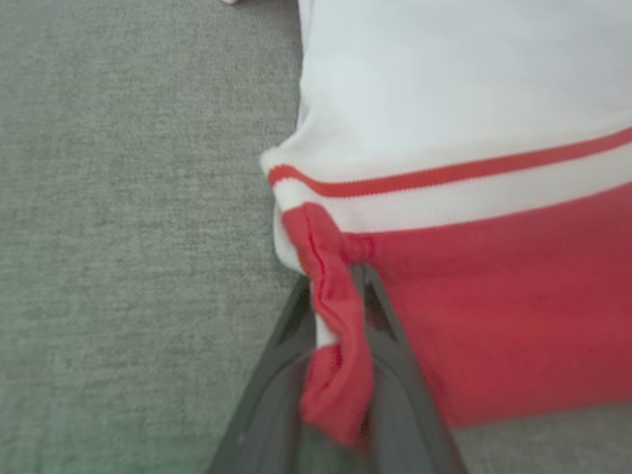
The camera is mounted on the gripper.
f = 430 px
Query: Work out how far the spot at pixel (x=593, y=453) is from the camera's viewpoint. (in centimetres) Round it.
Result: Maybe 8 centimetres.
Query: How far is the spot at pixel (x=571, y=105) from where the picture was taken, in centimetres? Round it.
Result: That's 13 centimetres.
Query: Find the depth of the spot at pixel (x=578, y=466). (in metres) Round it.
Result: The camera is 0.08 metres from the spot at pixel (x=578, y=466).
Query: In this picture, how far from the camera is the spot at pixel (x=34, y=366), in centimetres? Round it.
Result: 9 centimetres, roughly.
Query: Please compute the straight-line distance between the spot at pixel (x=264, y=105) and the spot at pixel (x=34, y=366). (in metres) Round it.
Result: About 0.08 metres, straight-line.
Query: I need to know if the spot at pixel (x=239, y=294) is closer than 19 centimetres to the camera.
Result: Yes.
